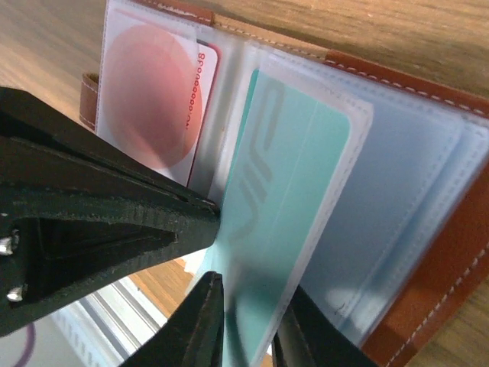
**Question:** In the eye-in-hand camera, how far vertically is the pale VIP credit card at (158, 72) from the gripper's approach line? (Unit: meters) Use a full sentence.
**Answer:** Relative to where the jaws point in the wrist view, the pale VIP credit card at (158, 72) is 0.060m up.

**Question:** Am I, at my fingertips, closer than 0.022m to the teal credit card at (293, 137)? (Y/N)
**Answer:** N

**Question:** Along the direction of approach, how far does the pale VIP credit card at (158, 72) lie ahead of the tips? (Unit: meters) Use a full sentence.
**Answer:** Counting only the direction the gripper points, the pale VIP credit card at (158, 72) is ahead of the jaw tips by 0.051m.

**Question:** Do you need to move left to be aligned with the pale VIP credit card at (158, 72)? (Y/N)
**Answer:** Y

